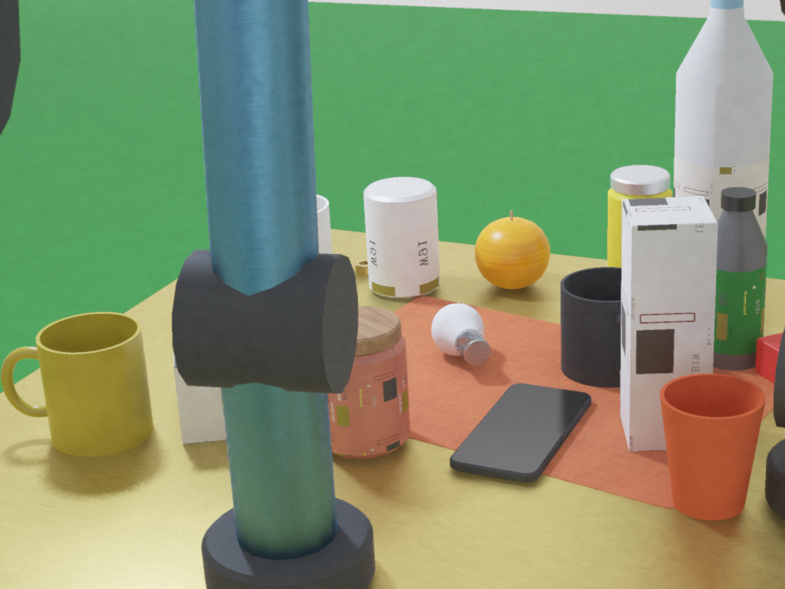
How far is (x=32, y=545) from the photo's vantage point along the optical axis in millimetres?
1103

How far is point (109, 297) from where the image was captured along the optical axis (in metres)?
3.346

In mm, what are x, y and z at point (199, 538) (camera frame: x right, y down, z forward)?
(-144, 182, 1100)

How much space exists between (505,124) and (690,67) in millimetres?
3164

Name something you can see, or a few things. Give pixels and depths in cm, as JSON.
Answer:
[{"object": "bulb", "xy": [461, 333], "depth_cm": 133.8}, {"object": "jar", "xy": [373, 390], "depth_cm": 117.3}]

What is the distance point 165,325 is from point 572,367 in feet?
1.394

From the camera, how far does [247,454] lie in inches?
38.51

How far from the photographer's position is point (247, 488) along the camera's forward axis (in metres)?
0.989

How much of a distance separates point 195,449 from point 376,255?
13.78 inches

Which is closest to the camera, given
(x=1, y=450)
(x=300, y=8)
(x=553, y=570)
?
(x=300, y=8)

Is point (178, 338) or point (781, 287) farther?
point (781, 287)

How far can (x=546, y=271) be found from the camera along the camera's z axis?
1565 mm

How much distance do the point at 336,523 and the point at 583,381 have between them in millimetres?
354

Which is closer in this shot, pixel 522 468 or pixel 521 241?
pixel 522 468

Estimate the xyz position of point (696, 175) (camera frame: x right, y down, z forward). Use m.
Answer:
(0.284, -0.111, 1.378)

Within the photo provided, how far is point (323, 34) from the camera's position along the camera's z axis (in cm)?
583.3

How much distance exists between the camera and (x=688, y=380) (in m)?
1.108

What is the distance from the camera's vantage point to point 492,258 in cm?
149.0
